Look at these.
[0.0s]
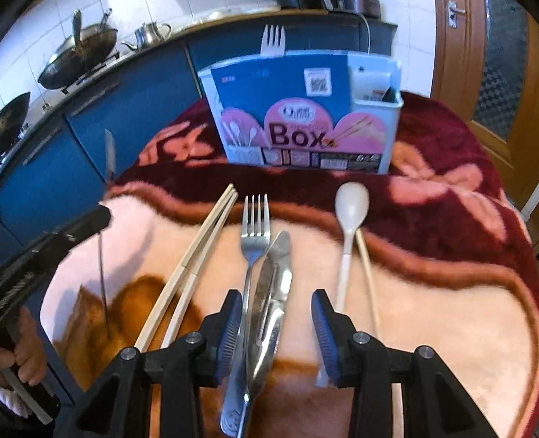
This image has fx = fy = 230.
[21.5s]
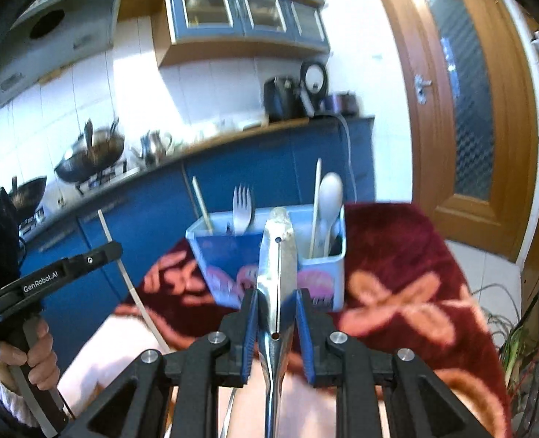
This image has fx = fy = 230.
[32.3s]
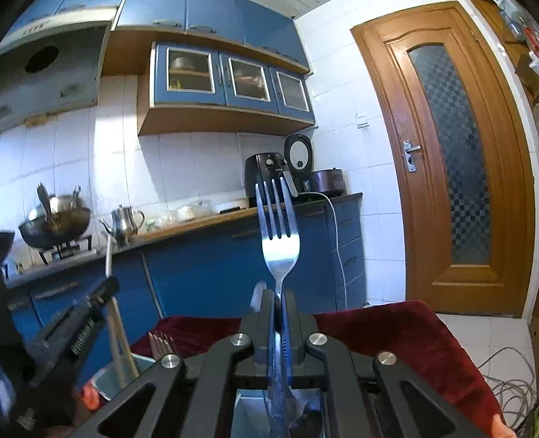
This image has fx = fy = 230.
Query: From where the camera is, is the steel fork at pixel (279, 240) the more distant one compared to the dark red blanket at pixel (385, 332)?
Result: no
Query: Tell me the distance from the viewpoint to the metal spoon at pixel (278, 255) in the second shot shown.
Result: Somewhere near 0.122 meters.
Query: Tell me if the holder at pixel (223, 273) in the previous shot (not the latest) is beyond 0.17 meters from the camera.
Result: yes
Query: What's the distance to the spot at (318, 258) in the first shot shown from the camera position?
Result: Around 0.157 meters.
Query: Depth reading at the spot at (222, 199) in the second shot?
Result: It's 0.789 meters away.
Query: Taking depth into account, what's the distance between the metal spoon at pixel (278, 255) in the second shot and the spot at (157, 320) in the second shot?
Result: I get 0.275 meters.
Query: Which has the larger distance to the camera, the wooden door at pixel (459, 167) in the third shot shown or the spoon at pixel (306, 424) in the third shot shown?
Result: The wooden door sits farther back.
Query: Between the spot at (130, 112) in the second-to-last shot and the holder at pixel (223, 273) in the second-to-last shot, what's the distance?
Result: Around 1.105 meters.
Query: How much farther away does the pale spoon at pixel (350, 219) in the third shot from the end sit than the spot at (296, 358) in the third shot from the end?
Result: by 0.050 meters
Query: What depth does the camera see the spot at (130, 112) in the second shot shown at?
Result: Looks like 0.899 meters.
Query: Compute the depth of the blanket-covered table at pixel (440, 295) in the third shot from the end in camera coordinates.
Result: Maybe 0.118 meters.
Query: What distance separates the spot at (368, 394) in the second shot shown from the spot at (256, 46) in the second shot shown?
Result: About 1.424 meters apart.
